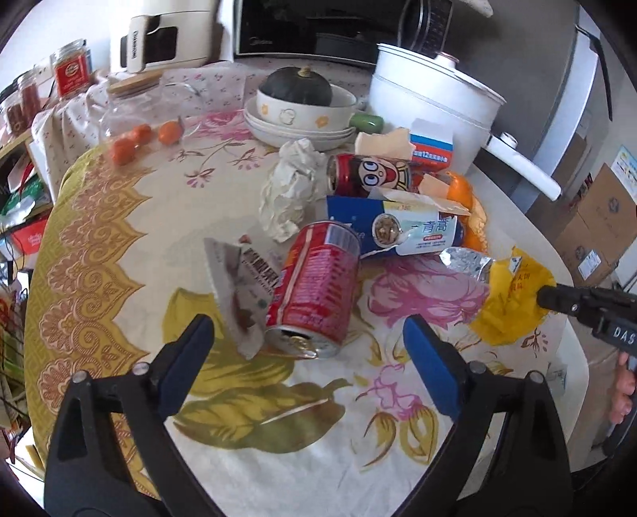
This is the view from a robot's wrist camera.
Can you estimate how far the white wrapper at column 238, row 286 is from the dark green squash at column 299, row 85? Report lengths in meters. 0.264 m
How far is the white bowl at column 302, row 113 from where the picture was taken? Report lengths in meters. 0.274 m
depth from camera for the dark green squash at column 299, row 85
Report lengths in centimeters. 26.6 cm
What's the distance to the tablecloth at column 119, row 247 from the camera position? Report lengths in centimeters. 18.8 cm
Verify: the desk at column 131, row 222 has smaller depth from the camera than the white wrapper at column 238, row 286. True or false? false
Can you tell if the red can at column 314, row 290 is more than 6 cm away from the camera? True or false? true
